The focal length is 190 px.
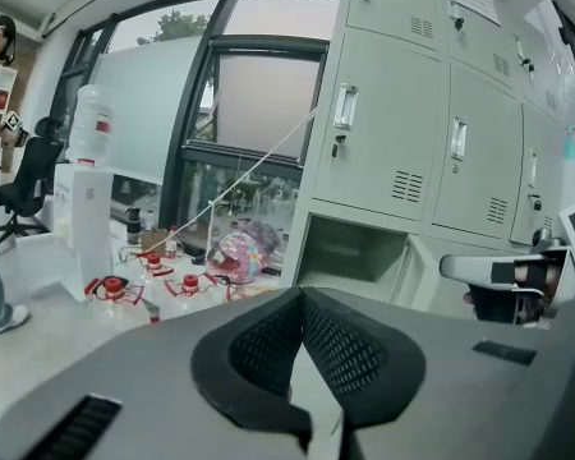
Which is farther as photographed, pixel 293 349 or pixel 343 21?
pixel 343 21

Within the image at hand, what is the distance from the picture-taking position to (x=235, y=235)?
109.0 centimetres

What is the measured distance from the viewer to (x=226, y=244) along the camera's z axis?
41.95 inches

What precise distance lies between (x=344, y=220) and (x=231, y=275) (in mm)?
808

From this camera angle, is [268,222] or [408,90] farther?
[268,222]

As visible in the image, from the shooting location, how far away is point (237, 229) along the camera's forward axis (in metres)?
1.483

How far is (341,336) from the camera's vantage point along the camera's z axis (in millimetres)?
81

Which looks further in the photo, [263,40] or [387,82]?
[263,40]

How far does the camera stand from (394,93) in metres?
0.340

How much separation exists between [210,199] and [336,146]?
1.240m

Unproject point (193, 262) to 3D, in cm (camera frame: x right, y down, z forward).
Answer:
(-59.9, 22.0, 119.7)

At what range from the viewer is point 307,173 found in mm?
410

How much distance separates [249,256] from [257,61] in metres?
1.369

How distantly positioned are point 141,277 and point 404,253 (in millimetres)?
1097

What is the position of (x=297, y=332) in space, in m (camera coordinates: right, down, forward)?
(0.005, 0.059, 0.106)

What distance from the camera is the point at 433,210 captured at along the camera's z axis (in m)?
0.386

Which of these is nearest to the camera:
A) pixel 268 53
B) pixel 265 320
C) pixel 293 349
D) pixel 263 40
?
pixel 265 320

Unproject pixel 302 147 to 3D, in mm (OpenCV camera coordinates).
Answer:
(92, -528, 1160)

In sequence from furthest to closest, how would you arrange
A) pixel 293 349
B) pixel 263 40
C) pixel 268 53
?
pixel 268 53 → pixel 263 40 → pixel 293 349

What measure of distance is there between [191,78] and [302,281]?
1.518 meters

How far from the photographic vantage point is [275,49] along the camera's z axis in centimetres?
99.6

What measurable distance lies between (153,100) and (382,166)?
1861mm

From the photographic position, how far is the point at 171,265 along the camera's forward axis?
109.3cm
